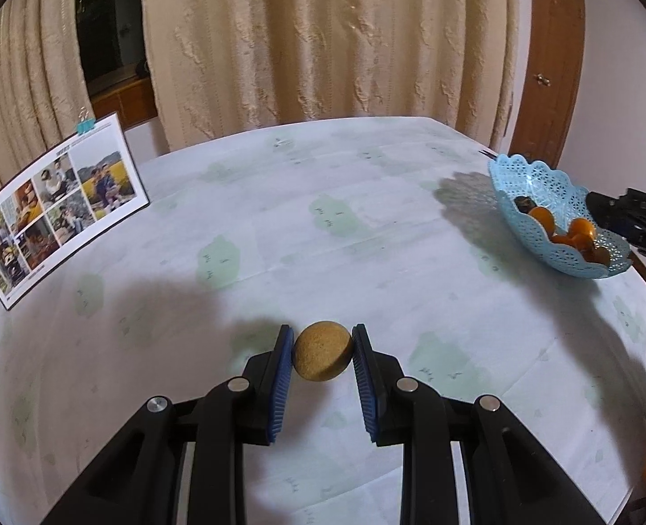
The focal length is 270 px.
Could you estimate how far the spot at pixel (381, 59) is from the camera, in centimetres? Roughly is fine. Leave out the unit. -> 63
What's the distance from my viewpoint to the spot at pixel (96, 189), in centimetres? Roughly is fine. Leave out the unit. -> 26
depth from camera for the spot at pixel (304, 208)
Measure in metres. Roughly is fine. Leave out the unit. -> 0.29
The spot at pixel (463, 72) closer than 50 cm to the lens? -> nope
